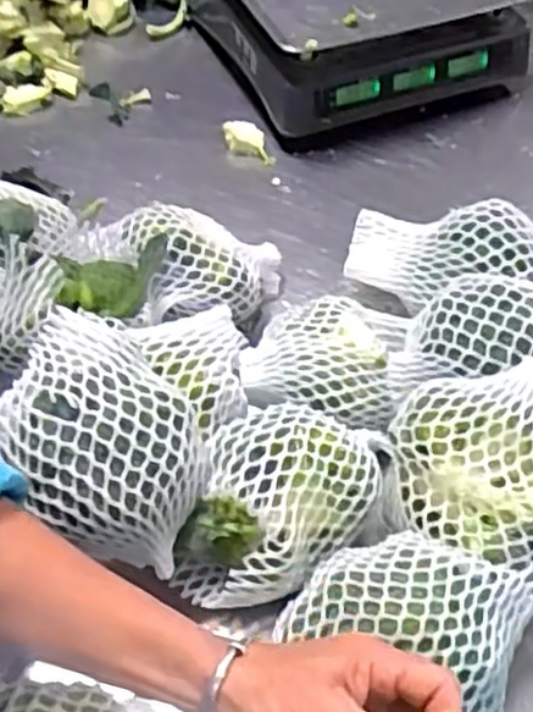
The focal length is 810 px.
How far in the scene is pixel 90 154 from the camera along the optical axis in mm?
916

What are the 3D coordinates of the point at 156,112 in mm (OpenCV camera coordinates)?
(-131, -289, 971)

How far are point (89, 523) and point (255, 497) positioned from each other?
0.362 feet

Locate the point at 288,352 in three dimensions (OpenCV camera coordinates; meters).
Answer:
(0.017, -0.003, 0.635)

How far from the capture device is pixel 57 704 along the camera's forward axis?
17.80 inches

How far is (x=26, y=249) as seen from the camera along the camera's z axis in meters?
0.611

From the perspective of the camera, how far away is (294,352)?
2.079 ft

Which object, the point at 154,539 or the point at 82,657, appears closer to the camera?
the point at 82,657

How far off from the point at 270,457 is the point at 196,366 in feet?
0.339

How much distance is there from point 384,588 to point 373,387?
178 millimetres

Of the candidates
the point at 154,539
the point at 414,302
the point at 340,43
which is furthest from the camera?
the point at 340,43

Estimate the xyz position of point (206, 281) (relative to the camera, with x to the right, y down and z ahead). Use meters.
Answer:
(-0.050, -0.061, 0.672)

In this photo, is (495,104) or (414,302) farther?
(495,104)

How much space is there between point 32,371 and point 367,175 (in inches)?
19.93

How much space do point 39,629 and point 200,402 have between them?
0.785 feet

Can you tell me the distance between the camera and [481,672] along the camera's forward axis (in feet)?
1.616

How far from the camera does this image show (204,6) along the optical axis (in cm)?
102.9

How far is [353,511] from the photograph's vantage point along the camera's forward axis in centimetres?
58.0

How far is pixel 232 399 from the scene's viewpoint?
0.616 metres

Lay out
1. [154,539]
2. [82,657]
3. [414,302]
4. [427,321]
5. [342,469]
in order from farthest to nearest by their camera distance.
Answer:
[414,302] > [427,321] > [342,469] > [154,539] > [82,657]

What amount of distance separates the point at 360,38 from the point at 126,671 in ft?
2.391

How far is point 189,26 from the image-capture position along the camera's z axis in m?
1.065

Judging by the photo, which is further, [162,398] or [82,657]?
[162,398]
